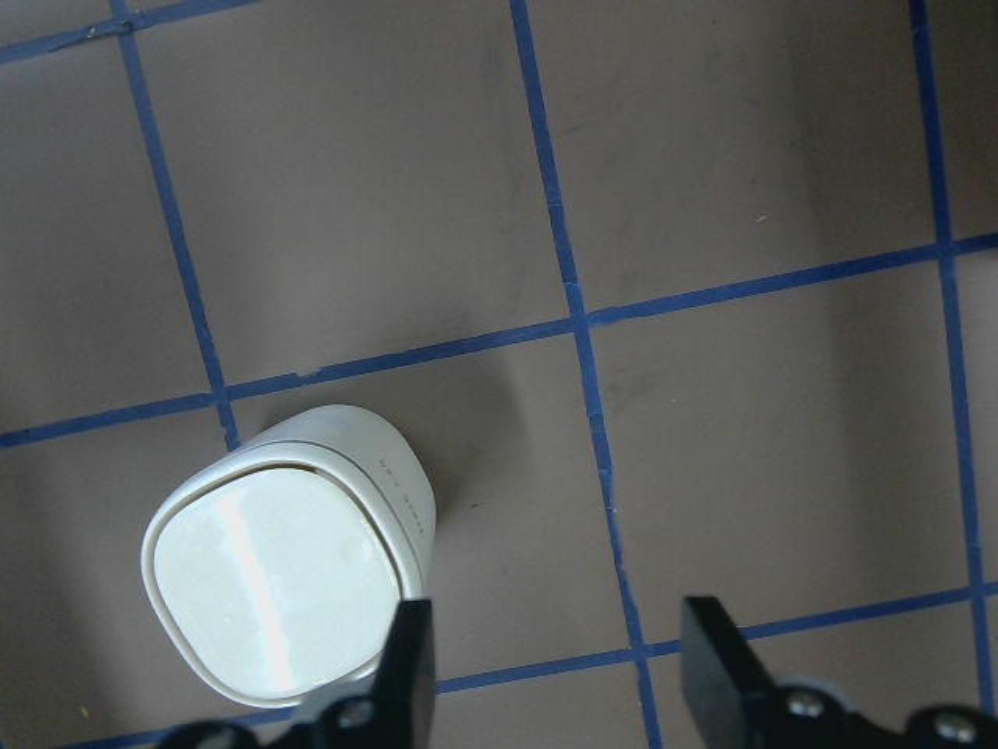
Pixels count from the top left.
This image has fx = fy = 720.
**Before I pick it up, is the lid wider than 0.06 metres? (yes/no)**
yes

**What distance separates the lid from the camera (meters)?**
0.357

